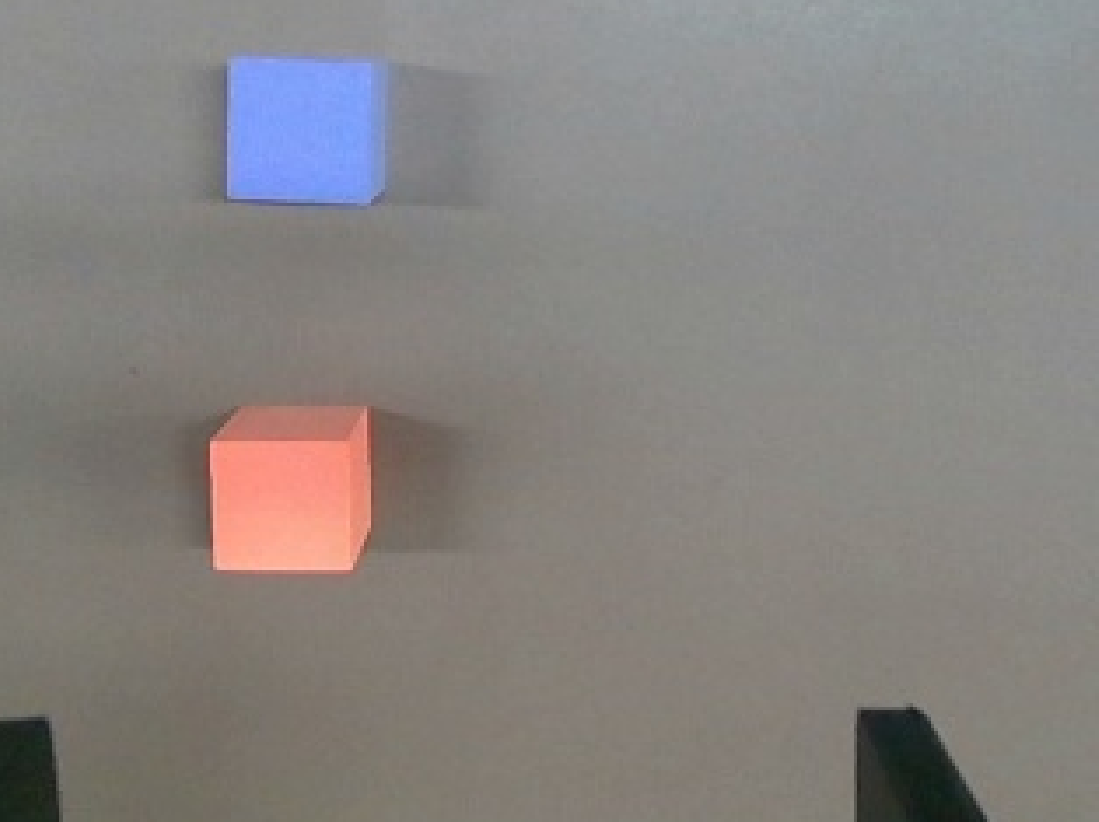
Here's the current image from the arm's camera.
### Let me know the depth of the sky-blue block at column 309, row 117. (in mm) Digits only.
566

### Let me know the depth of the orange block at column 285, row 463. (in mm) Digits only.
592

### Estimate the sky-blue block at column 309, row 117's real width, not how big it looks in the image. (in mm) Digits only.
66

### Would the orange block at column 285, row 463 go between two walls 30 mm apart?
No

